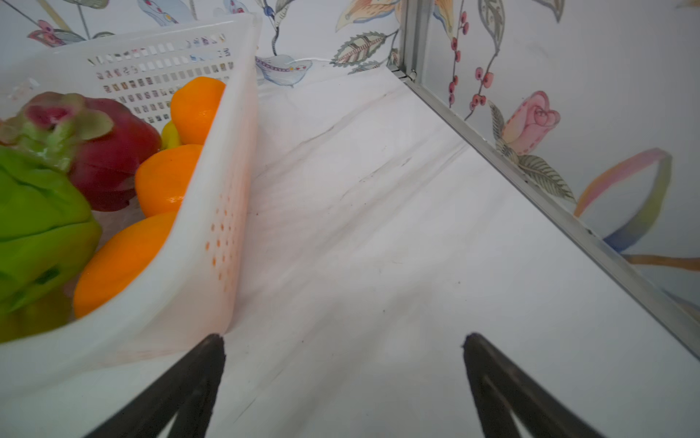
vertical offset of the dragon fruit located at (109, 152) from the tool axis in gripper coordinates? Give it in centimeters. It's 4.0 cm up in the gripper's frame.
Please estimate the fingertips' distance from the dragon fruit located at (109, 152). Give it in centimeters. 21.2 cm from the fingertips.
